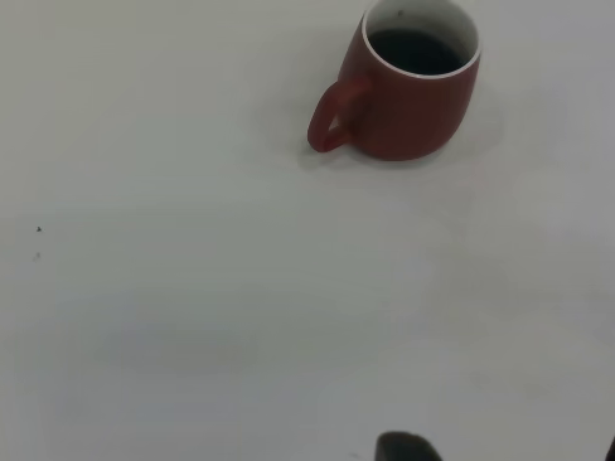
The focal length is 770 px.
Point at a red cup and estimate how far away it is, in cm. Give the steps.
Position in the image: (403, 102)
Edges: (346, 56), (464, 116)
Size in the image = √((464 - 346)² + (116 - 56)²) = 132 px
True size ≈ 9.5 cm
Depth = focal length · true size / size in the image = 770 · 9.5 / 132 = 55.4 cm
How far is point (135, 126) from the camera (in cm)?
59.7
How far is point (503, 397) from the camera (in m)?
0.503
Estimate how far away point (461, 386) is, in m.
0.506
